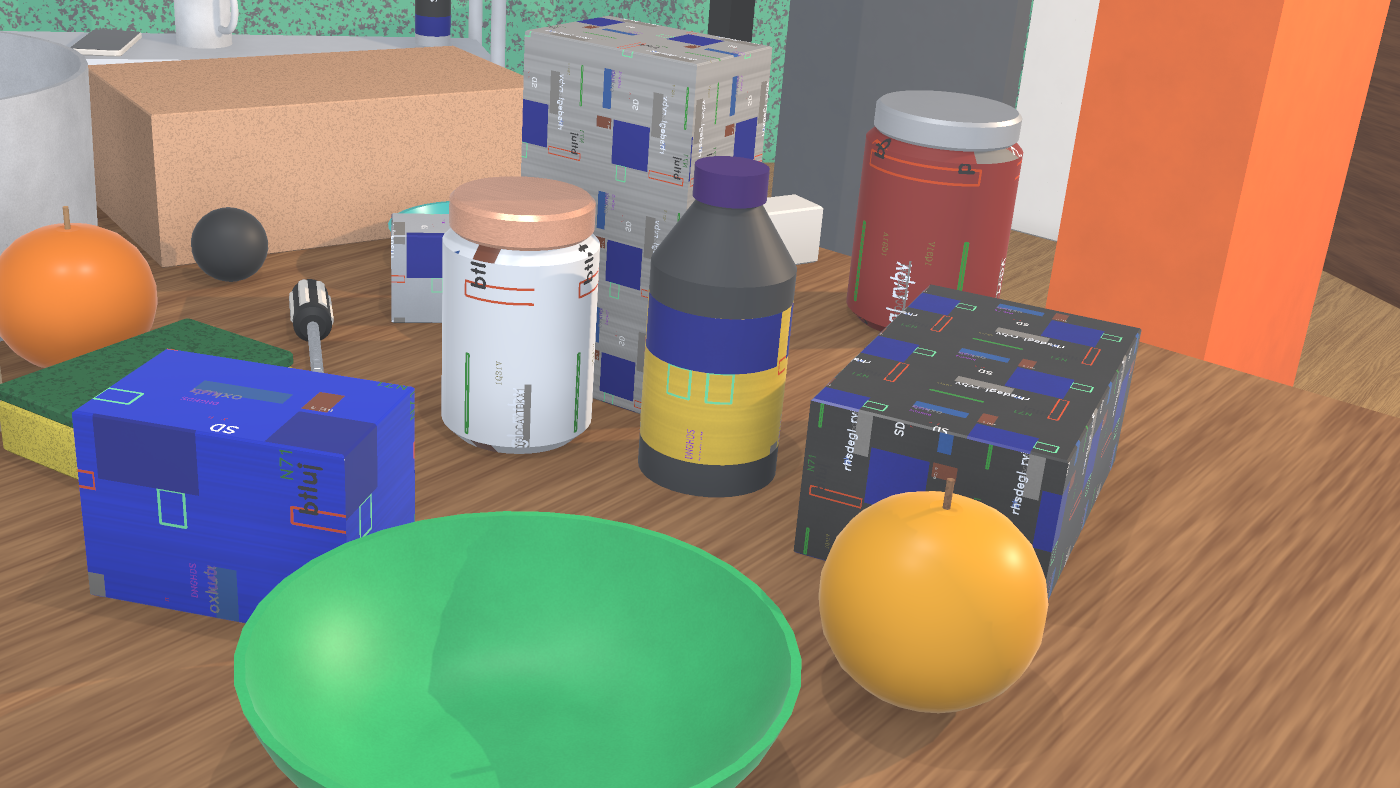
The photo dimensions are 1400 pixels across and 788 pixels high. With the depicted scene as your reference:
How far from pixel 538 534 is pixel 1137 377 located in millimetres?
400

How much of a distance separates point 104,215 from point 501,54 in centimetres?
130.7

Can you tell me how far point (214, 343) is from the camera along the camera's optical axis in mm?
660

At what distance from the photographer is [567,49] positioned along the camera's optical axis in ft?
2.15

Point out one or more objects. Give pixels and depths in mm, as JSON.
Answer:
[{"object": "screwdriver", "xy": [311, 317], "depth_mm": 735}, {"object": "ball", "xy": [229, 244], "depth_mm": 790}]

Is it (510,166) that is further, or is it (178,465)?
(510,166)

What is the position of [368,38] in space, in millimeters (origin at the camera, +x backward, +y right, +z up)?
(-2255, -497, 533)

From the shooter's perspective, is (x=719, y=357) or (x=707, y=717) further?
(x=719, y=357)

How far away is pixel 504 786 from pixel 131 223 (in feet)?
1.78

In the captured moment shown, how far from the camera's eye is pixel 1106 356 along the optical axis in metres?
0.62

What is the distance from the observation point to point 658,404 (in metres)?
0.62

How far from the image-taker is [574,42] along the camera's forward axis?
65.1 centimetres

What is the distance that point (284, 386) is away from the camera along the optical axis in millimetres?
524

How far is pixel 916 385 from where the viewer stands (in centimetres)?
58.0

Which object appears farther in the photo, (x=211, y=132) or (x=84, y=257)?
(x=211, y=132)

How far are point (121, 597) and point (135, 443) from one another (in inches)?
2.43

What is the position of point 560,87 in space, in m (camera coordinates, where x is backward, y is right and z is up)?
(-0.662, -0.061, 0.135)

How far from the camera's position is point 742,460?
0.62 meters
